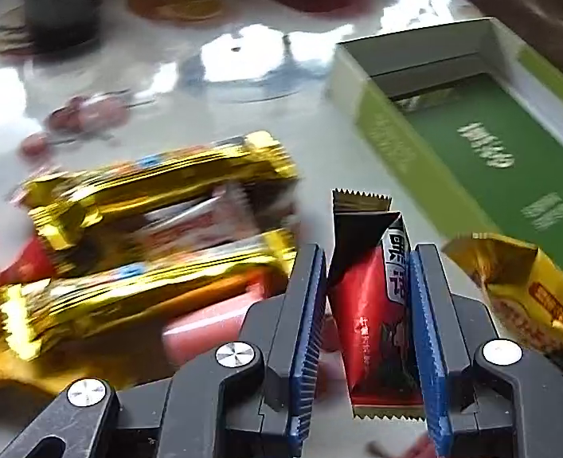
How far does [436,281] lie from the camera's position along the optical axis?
0.102 metres

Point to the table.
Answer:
[237, 72]

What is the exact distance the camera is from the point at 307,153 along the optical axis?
27.7 cm

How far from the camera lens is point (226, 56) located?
1.050 feet

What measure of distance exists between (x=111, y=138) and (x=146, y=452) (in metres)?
0.223

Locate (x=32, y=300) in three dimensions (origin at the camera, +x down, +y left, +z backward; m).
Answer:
(0.032, 0.100, -0.177)

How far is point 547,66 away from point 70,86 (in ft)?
1.089

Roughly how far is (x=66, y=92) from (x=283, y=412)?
0.902 feet

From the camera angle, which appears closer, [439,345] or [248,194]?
[439,345]

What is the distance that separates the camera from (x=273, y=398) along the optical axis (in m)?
0.080

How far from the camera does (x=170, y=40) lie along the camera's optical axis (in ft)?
1.068

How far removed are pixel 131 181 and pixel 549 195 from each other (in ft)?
0.786

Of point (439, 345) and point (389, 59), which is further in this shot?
point (389, 59)

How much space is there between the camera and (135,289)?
0.186 metres

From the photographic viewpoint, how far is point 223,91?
0.300 m

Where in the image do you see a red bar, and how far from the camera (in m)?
[373,319], 0.109 m

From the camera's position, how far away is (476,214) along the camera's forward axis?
218mm

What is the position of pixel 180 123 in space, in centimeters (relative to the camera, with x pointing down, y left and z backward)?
(-6.0, 6.1, -28.1)

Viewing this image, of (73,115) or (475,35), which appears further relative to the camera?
(475,35)
